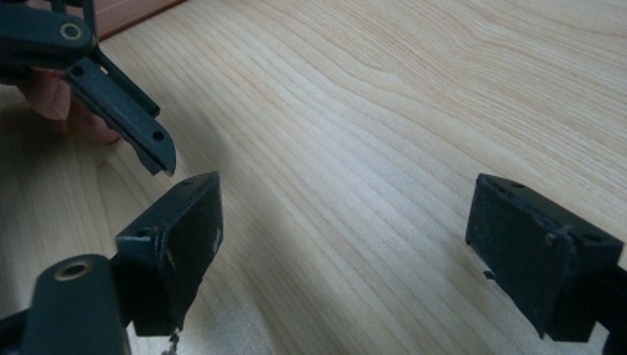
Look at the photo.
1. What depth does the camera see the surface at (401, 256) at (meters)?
0.108 m
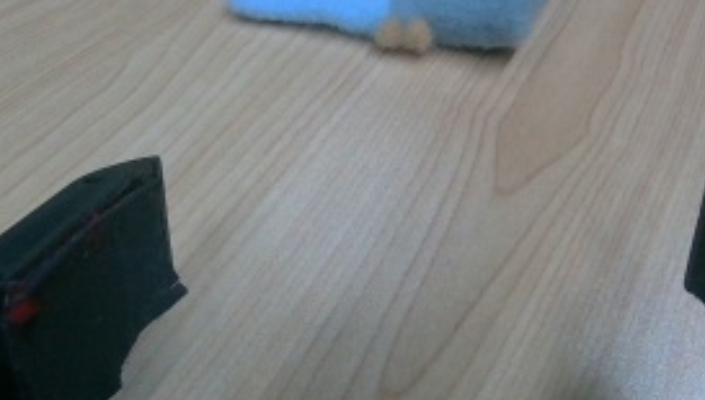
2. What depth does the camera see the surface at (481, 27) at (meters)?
0.167 m
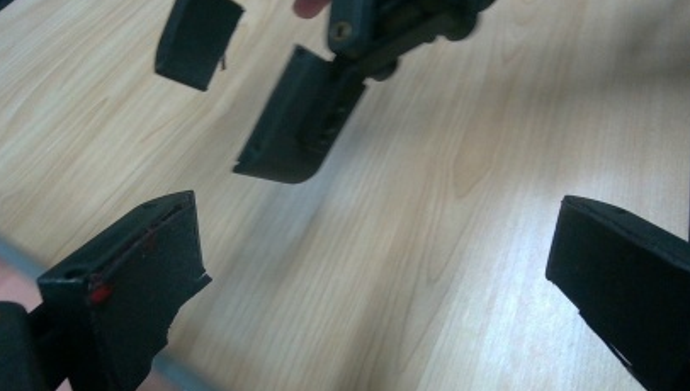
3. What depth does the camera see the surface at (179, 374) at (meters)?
0.189 m
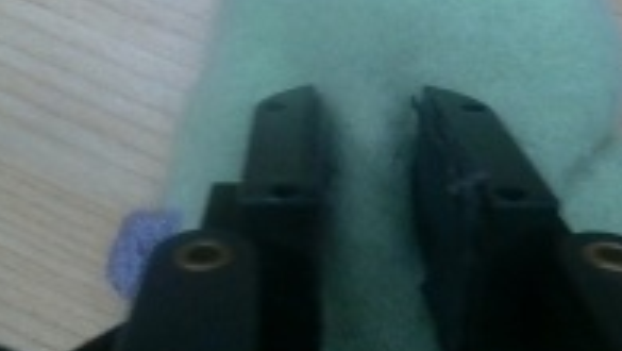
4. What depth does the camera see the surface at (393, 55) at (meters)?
0.092 m
